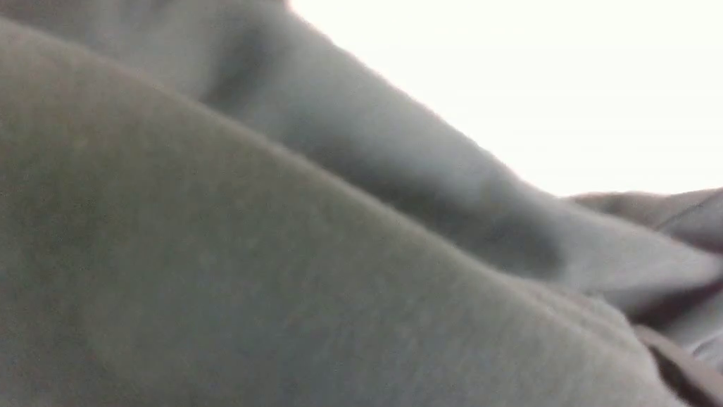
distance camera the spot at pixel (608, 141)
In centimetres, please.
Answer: I'd estimate 18.9 centimetres.
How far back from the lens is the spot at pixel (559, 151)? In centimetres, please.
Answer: Roughly 18.5 centimetres.
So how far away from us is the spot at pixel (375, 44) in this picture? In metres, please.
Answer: Around 0.166 metres.
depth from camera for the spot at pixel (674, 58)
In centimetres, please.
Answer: Its depth is about 19.0 centimetres.
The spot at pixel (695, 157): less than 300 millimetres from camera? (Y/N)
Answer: Y
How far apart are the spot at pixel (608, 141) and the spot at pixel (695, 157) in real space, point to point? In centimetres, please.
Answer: Just about 3.2 centimetres.
